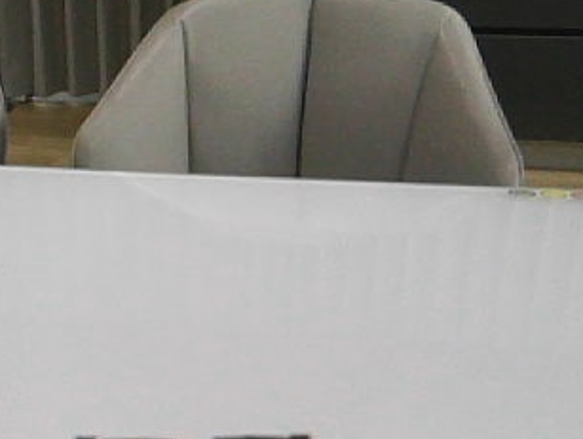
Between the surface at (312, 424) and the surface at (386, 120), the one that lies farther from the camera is the surface at (386, 120).
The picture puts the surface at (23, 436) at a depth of 49.3 cm.
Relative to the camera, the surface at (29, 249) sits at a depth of 73.6 cm.
